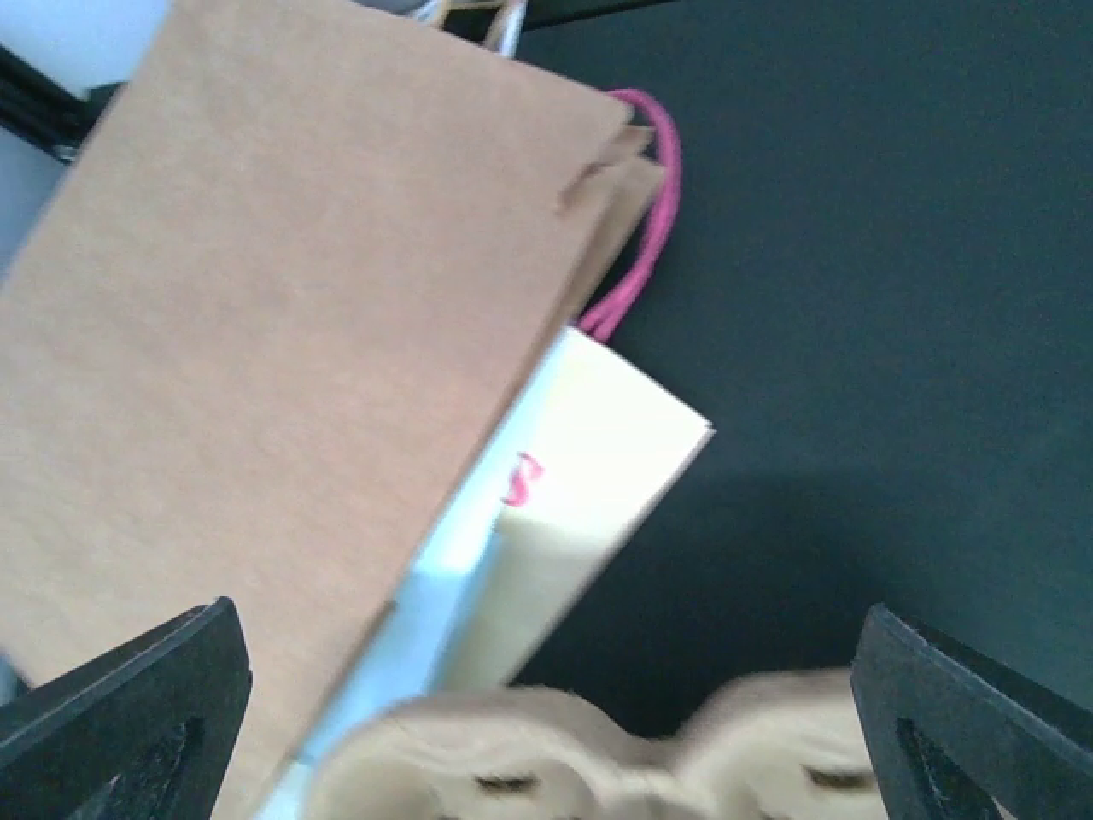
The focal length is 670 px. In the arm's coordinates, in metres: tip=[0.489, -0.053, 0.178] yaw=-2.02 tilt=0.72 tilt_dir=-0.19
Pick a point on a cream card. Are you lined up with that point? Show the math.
Cream card: at (591, 480)
Spot straight below the gripper: (653, 603)
Error right in the image: about -0.021 m
Error up in the image: about 0.046 m
Image right, in the arm's axes = (cos(yaw), sin(yaw)) = (cos(-2.02), sin(-2.02)) = (-0.434, -0.901)
Image up, in the arm's axes = (-sin(yaw), cos(yaw)) = (0.901, -0.434)
Move = error right * image right + error up * image up = -0.021 * (-0.434, -0.901) + 0.046 * (0.901, -0.434) = (0.051, -0.001) m
New position = tip + move = (0.489, -0.053) + (0.051, -0.001) = (0.540, -0.054) m
Distance to move = sqrt(0.051^2 + (-0.001)^2) = 0.051 m
Lined up (within 0.02 m)? 0.051 >= 0.02, so no
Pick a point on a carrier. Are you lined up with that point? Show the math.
Carrier: at (581, 759)
Spot straight below the gripper: (653, 603)
Error right in the image: about -0.014 m
Error up in the image: about -0.039 m
Image right, in the arm's axes = (cos(yaw), sin(yaw)) = (cos(-2.02), sin(-2.02)) = (-0.434, -0.901)
Image up, in the arm's axes = (-sin(yaw), cos(yaw)) = (0.901, -0.434)
Move = error right * image right + error up * image up = -0.014 * (-0.434, -0.901) + (-0.039) * (0.901, -0.434) = (-0.029, 0.030) m
New position = tip + move = (0.489, -0.053) + (-0.029, 0.030) = (0.460, -0.023) m
Distance to move = sqrt((-0.029)^2 + 0.030^2) = 0.042 m
Lined up (within 0.02 m)? 0.042 >= 0.02, so no
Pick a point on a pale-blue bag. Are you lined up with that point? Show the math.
Pale-blue bag: at (438, 562)
Spot straight below the gripper: (653, 603)
Error right in the image: about -0.076 m
Error up in the image: about 0.015 m
Image right, in the arm's axes = (cos(yaw), sin(yaw)) = (cos(-2.02), sin(-2.02)) = (-0.434, -0.901)
Image up, in the arm's axes = (-sin(yaw), cos(yaw)) = (0.901, -0.434)
Move = error right * image right + error up * image up = -0.076 * (-0.434, -0.901) + 0.015 * (0.901, -0.434) = (0.046, 0.062) m
New position = tip + move = (0.489, -0.053) + (0.046, 0.062) = (0.535, 0.009) m
Distance to move = sqrt(0.046^2 + 0.062^2) = 0.077 m
Lined up (within 0.02 m)? 0.077 >= 0.02, so no
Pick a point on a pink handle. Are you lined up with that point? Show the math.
Pink handle: at (658, 207)
Spot straight below the gripper: (653, 603)
Error right in the image: about 0.010 m
Error up in the image: about 0.148 m
Image right, in the arm's axes = (cos(yaw), sin(yaw)) = (cos(-2.02), sin(-2.02)) = (-0.434, -0.901)
Image up, in the arm's axes = (-sin(yaw), cos(yaw)) = (0.901, -0.434)
Move = error right * image right + error up * image up = 0.010 * (-0.434, -0.901) + 0.148 * (0.901, -0.434) = (0.129, -0.073) m
New position = tip + move = (0.489, -0.053) + (0.129, -0.073) = (0.618, -0.126) m
Distance to move = sqrt(0.129^2 + (-0.073)^2) = 0.148 m
Lined up (within 0.02 m)? 0.148 >= 0.02, so no
